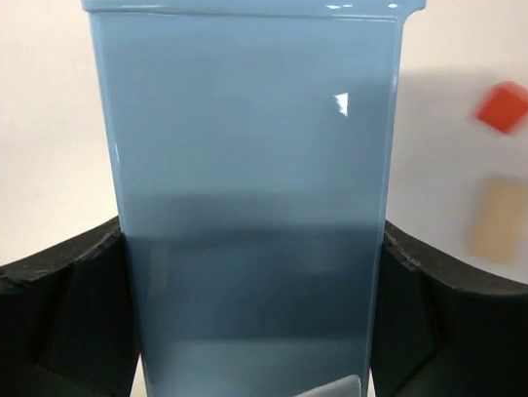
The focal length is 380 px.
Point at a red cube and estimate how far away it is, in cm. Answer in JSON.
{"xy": [509, 103], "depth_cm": 30.0}
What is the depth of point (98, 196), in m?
0.385
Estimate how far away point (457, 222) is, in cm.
31.1
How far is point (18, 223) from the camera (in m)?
0.409
